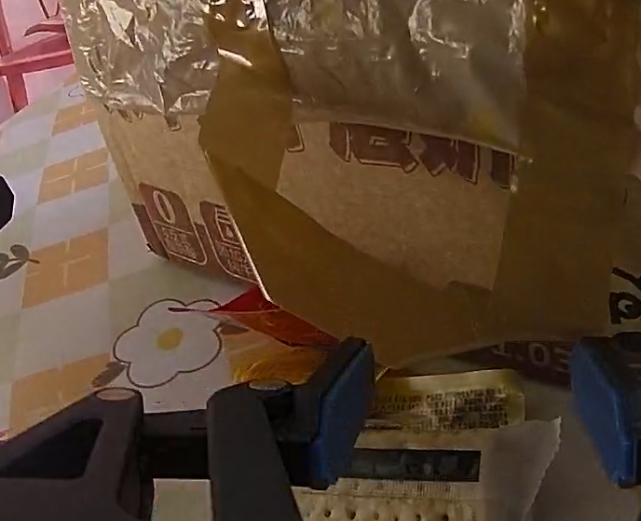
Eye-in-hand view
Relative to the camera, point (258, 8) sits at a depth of 20.2 cm.
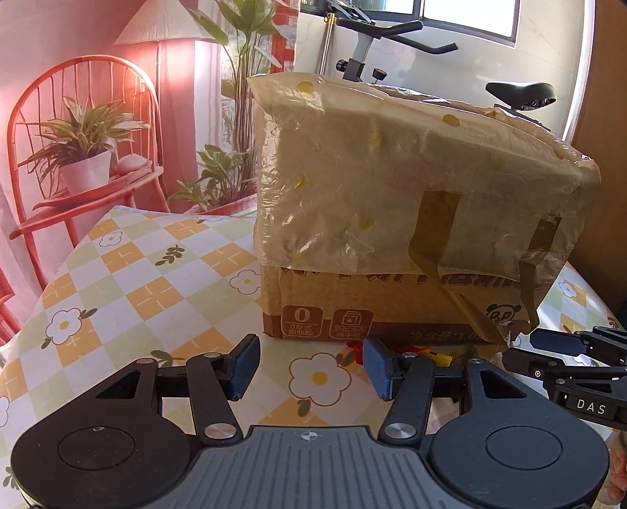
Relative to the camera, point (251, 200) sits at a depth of 106.5 cm.
